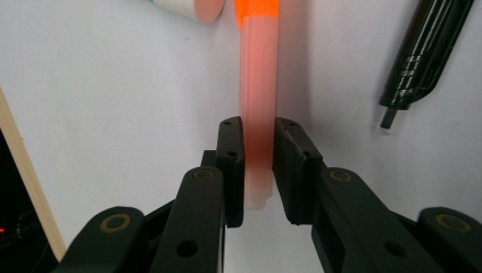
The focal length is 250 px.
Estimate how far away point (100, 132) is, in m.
0.188
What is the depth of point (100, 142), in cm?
19.1
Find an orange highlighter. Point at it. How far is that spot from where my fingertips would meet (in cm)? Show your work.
Where the fingertips would meet: at (263, 141), depth ≈ 11.2 cm
Orange highlighter: at (258, 85), depth ≈ 9.1 cm
Forward = object depth - fingertip depth = 9.1 - 11.2 = -2.1 cm
Right of the fingertips ≈ -0.3 cm
Down from the fingertips ≈ -2.1 cm
Distance = √(forward² + right² + down²) = √((-2.1)² + (-0.3)² + (-2.1)²) = 3.0 cm
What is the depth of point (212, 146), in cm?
14.7
